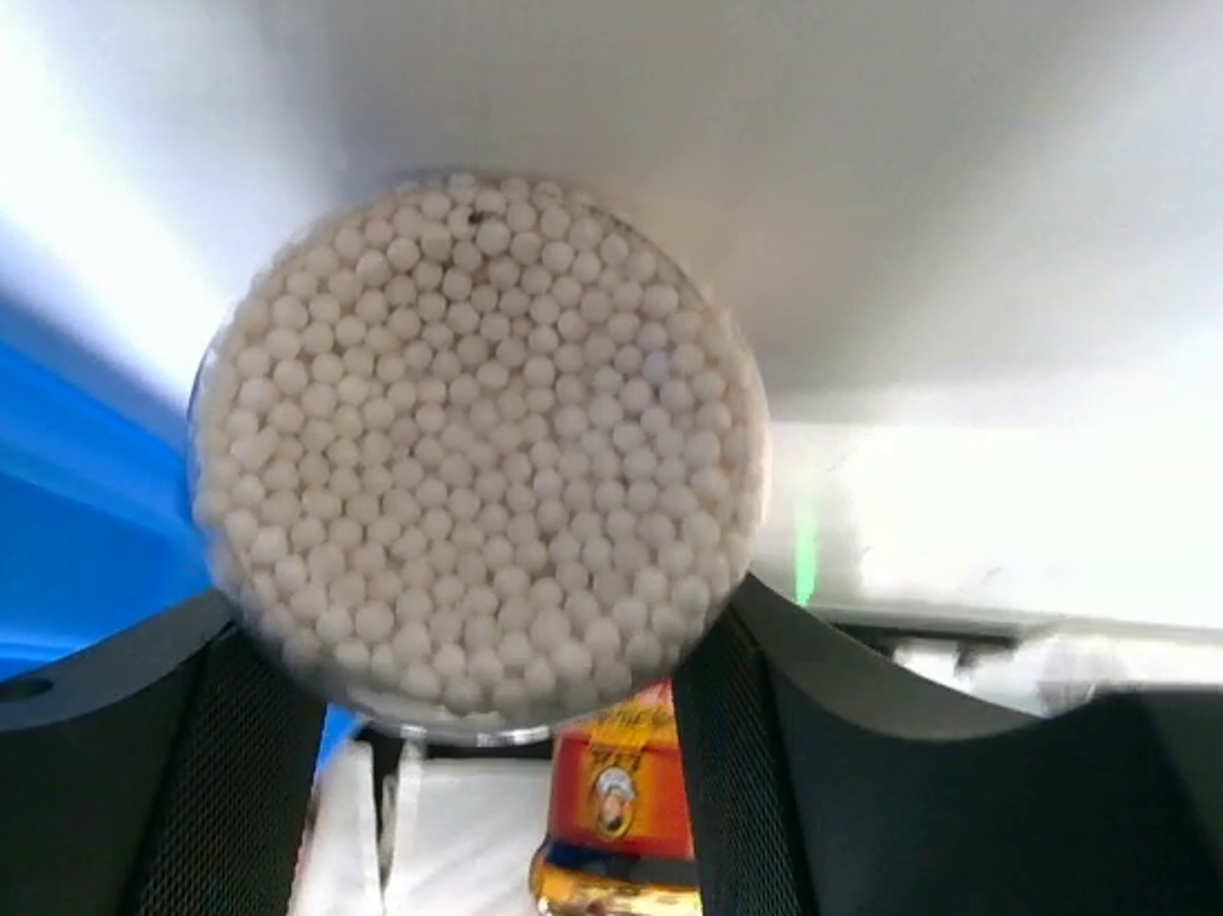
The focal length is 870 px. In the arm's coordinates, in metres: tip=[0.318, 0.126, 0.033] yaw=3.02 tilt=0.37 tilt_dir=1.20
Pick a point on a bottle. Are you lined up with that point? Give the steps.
Bottle: pixel (614, 863)
Spot straight below the gripper: (522, 389)
Offset right in the image ≈ 0.034 m
Offset up in the image ≈ -0.141 m
Image right, in the arm's axes = (cos(yaw), sin(yaw)) = (cos(3.02), sin(3.02)) = (-0.993, 0.121)
Image up, in the arm's axes = (-sin(yaw), cos(yaw)) = (-0.121, -0.993)
Move = offset right × image right + offset up × image up = 0.034 × (-0.993, 0.121) + (-0.141) × (-0.121, -0.993) = (-0.017, 0.144) m
Target = tip + move = (0.318, 0.126) + (-0.017, 0.144) = (0.301, 0.270) m
Distance to move = √((-0.017)² + 0.144²) = 0.145 m
Lined up (within 0.02 m)? 0.145 ≥ 0.02, so no
